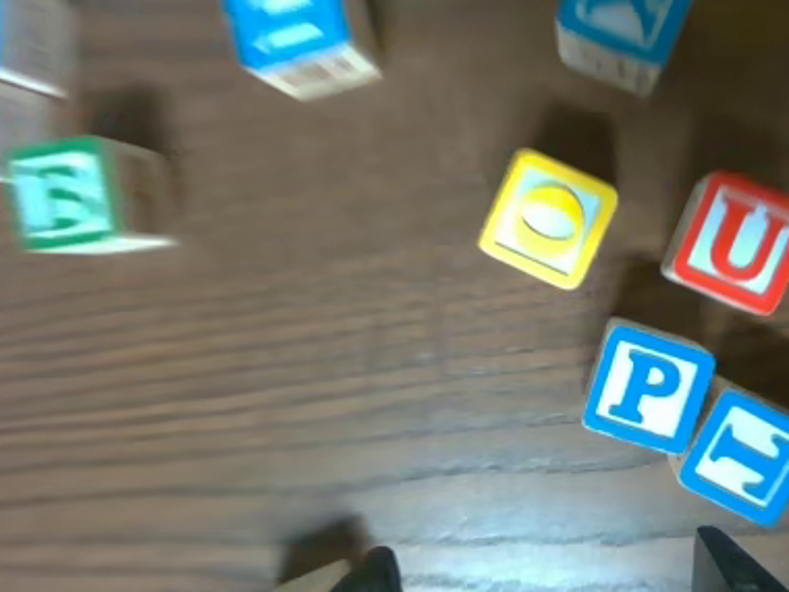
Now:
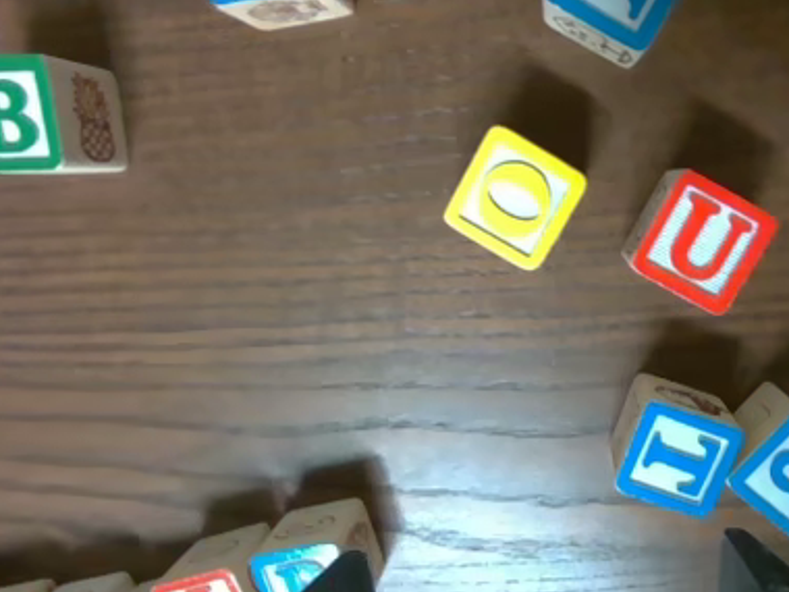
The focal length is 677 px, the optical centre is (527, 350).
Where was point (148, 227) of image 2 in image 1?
[196, 295]
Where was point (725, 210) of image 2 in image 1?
[760, 208]
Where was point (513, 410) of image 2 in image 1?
[566, 444]
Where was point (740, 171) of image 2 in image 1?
[768, 176]
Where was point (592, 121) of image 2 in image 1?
[616, 146]
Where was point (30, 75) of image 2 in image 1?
[84, 155]
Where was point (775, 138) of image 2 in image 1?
out of view
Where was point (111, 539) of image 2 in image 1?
out of view
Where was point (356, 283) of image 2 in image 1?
[398, 330]
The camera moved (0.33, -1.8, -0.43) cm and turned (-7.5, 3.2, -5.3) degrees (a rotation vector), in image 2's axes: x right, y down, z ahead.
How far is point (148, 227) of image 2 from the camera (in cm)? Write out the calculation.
Match in image 1: (196, 295)
Lens distortion: small
Corrected for the turn = (196, 295) rotated by (7.5, -3.2, 5.3) degrees = (151, 167)
Parallax in y = 167 - 227 = -60 px
Pixels from centre = 167 - 350 = -183 px
Depth = (focal length * move down - pixels from centre * move ahead) / parallax = (677 * (-1.8) - (-183) * (-0.43)) / (-60) = (-1218.6 - 78.69) / (-60) = -1297.29 / (-60) = 21.6 cm
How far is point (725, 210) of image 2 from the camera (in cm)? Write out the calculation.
Match in image 1: (760, 208)
Lens distortion: small
Corrected for the turn = (760, 208) rotated by (7.5, -3.2, 5.3) degrees = (742, 137)
Parallax in y = 137 - 210 = -73 px
Pixels from centre = 137 - 350 = -213 px
Depth = (focal length * move down - pixels from centre * move ahead) / parallax = (677 * (-1.8) - (-213) * (-0.43)) / (-73) = (-1218.6 - 91.59) / (-73) = -1310.19 / (-73) = 17.9 cm
